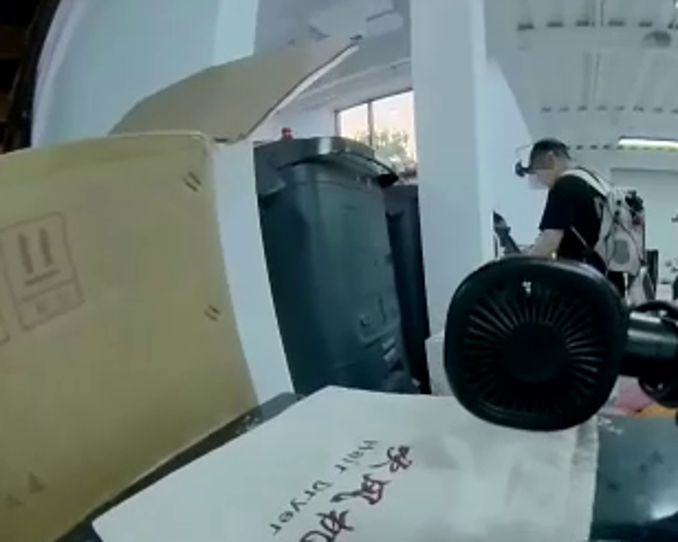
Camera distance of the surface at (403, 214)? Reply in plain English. About 1473 mm.
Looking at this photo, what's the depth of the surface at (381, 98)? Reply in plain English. It's roughly 4661 mm from the lens.
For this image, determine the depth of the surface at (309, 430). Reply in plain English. The camera is 283 mm from the surface at (309, 430).
